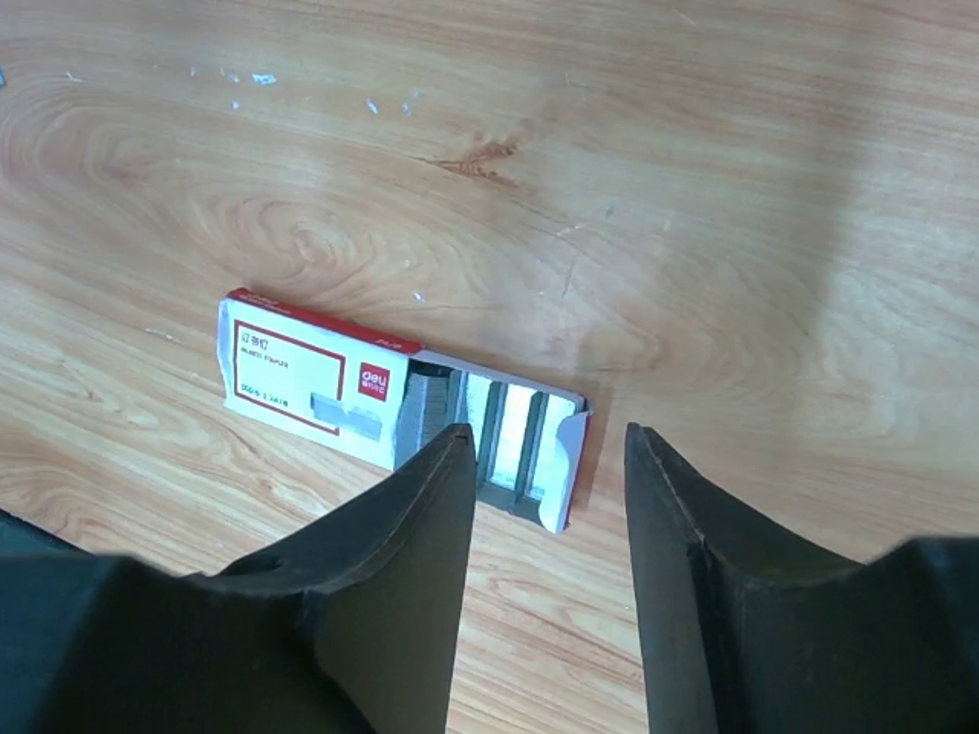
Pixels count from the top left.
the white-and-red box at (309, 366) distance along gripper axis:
45mm
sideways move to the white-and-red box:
left 67mm
